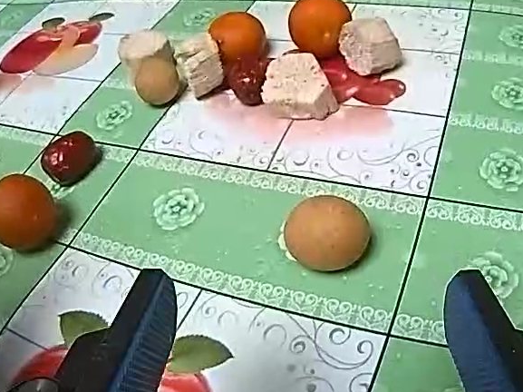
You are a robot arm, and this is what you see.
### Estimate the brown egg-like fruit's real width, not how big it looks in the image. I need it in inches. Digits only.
1.1

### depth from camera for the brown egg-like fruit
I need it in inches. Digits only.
7.1

